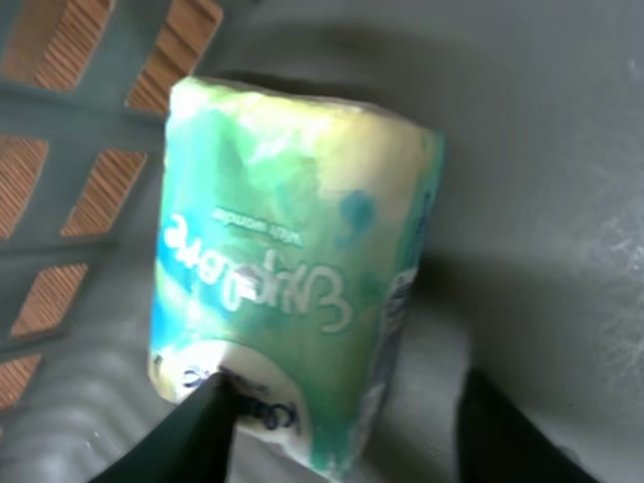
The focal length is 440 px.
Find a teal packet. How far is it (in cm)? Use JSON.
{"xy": [302, 173], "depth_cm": 7.5}
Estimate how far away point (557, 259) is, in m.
0.089
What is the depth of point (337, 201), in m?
0.074
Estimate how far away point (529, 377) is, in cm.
9.5
